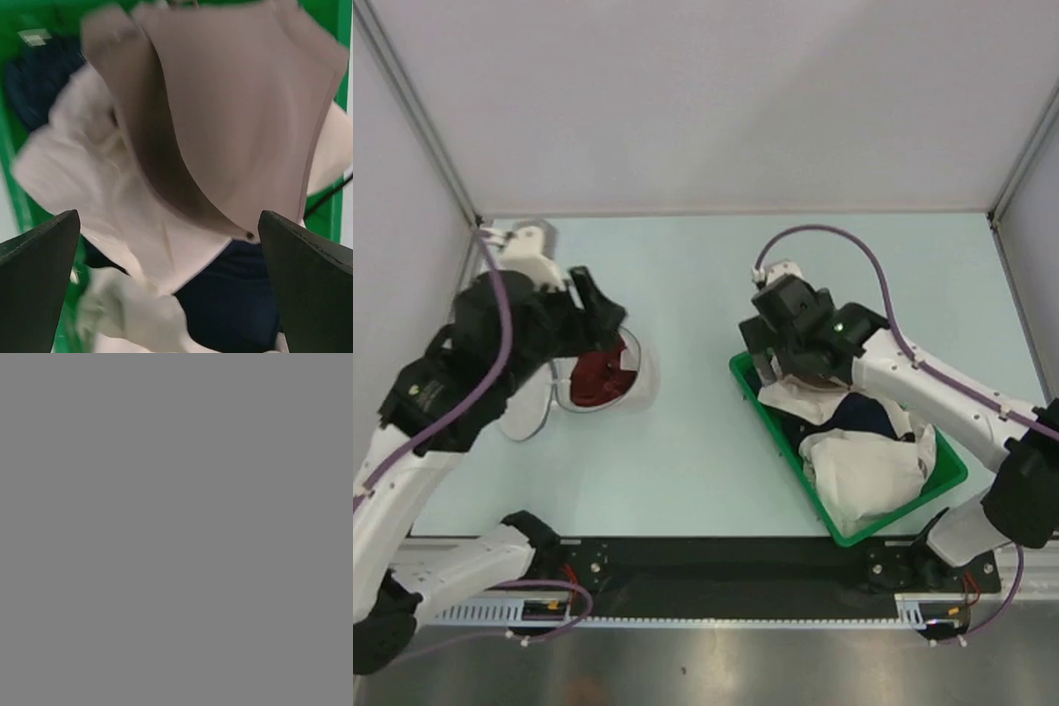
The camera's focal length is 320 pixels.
> whats the distance gripper tips -> the green plastic basket located at (1, 138)
a) 0.12 m b) 0.21 m
a
> How far forward of the tool tip is the beige garment located at (231, 108), along the tool axis?
a) 0.02 m b) 0.07 m c) 0.03 m
b
> By how much, and which way, is the beige garment located at (231, 108) off to the side of the gripper?
a) 0.04 m right b) 0.04 m left
a
